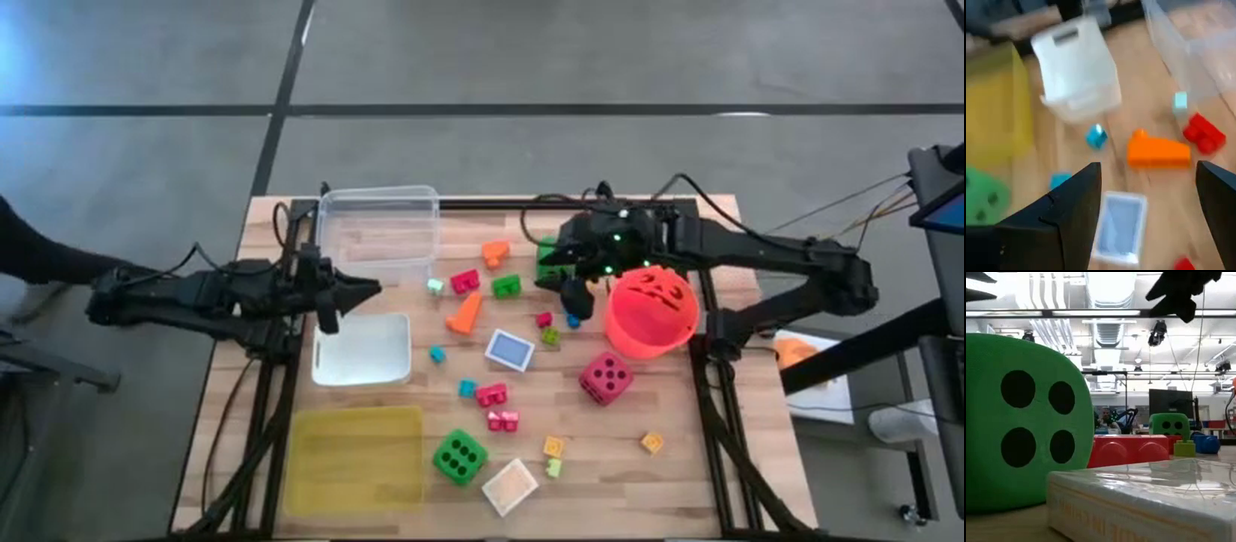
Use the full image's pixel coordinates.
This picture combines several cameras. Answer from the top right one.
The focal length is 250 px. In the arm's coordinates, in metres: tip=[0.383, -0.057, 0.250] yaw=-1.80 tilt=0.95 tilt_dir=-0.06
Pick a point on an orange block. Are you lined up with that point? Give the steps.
Orange block: at (1158, 148)
Where the gripper would land if lowered vertically: (1181, 250)
Gap right in the image: about -0.019 m
Gap up in the image: about 0.137 m
Image right, in the arm's axes = (cos(yaw), sin(yaw)) = (cos(-1.80), sin(-1.80)) = (-0.227, -0.974)
Image up, in the arm's axes = (-sin(yaw), cos(yaw)) = (0.974, -0.227)
Move = gap right * image right + gap up * image up = -0.019 * (-0.227, -0.974) + 0.137 * (0.974, -0.227) = (0.138, -0.013) m
Target = tip + move = (0.383, -0.057) + (0.138, -0.013) = (0.521, -0.070) m
Length of the move = sqrt(0.138^2 + (-0.013)^2) = 0.139 m
Lined up (within 0.02 m)? 0.139 >= 0.02, so no
